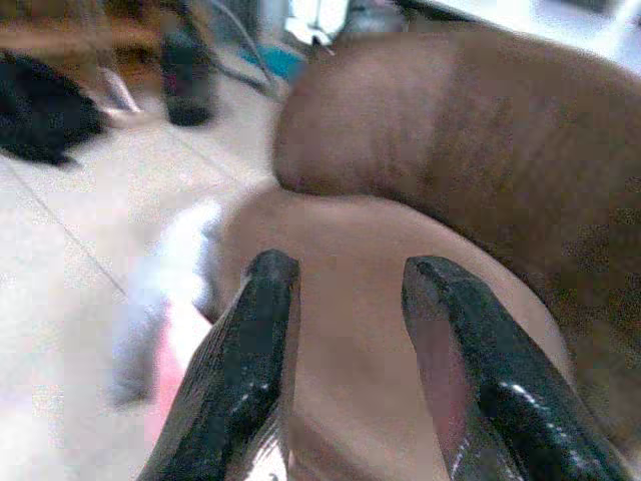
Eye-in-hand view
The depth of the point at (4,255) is 1.004 metres.
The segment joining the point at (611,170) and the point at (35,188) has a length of 1.414 metres.
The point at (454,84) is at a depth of 0.733 metres.
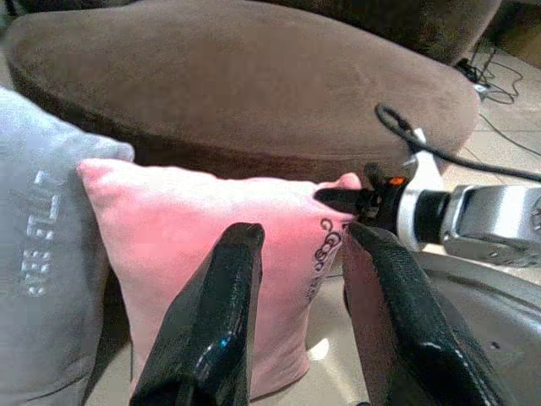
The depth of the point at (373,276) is 0.073 metres.
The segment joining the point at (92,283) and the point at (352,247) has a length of 0.375 metres.
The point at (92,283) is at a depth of 0.383 metres.
